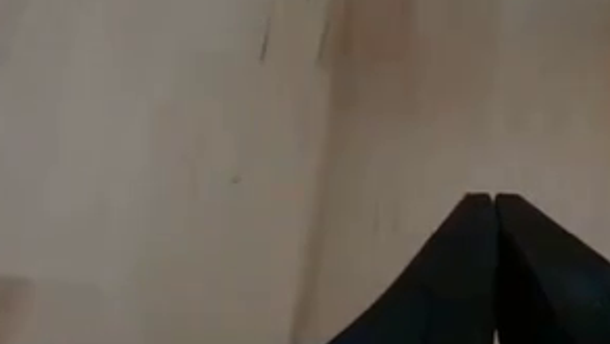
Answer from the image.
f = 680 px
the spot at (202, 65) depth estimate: 0.200m
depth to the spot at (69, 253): 0.193m
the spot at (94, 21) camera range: 0.209m
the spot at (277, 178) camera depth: 0.189m
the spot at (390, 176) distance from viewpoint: 0.185m
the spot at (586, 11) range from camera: 0.186m
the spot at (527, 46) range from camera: 0.186m
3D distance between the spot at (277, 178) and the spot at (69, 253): 0.057m
